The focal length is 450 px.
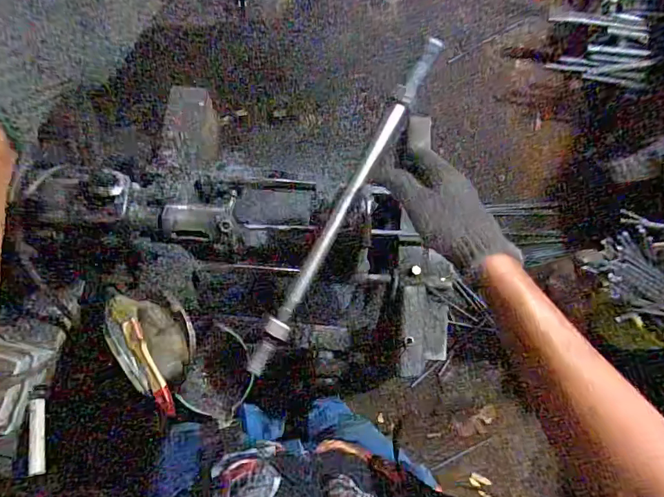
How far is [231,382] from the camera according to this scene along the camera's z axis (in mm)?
666

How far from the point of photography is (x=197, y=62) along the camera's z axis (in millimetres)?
702

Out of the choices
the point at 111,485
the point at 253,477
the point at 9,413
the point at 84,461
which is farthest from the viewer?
the point at 9,413

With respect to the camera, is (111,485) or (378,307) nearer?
(111,485)

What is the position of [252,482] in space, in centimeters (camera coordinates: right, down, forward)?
(-7.7, 22.6, 43.9)

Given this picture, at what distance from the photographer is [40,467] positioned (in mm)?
659

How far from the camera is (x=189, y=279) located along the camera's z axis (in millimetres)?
662

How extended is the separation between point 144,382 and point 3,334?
23.4 centimetres

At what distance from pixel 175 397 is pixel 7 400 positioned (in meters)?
0.250

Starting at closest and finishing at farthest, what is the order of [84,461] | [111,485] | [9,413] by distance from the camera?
[111,485], [84,461], [9,413]

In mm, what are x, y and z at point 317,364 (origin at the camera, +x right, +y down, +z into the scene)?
(-21, 171, 667)

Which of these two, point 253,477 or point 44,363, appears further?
point 44,363

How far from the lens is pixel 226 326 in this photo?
67.4cm

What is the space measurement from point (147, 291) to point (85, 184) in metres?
0.168

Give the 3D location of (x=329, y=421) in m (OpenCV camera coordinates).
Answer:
(-0.004, 0.245, 0.641)

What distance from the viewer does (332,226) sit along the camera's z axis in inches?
19.55

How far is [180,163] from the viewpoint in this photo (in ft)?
2.293

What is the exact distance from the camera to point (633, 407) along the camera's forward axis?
333 millimetres

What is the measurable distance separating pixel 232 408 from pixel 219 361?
7.0 cm

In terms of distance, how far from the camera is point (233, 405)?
0.659m

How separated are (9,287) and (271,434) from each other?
0.438 m

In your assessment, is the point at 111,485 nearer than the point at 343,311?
Yes

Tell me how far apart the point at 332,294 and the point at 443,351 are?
18.7 centimetres
